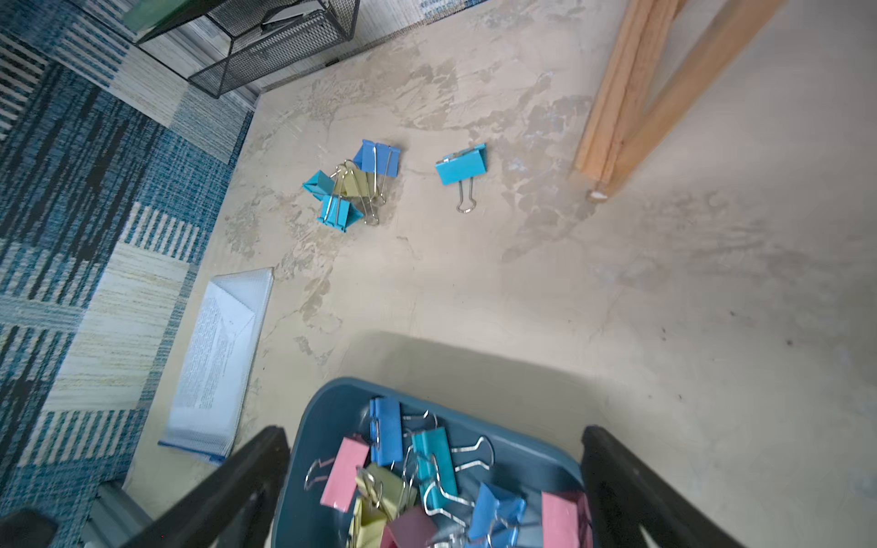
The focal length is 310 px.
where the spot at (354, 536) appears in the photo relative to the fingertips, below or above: Below.
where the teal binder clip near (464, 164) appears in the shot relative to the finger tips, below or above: Above.
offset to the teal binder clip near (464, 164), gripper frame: Right 31 millimetres, up 36 millimetres and forward 280 millimetres.
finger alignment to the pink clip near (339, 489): Left 84 millimetres and down 194 millimetres.
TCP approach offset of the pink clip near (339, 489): 99 millimetres.
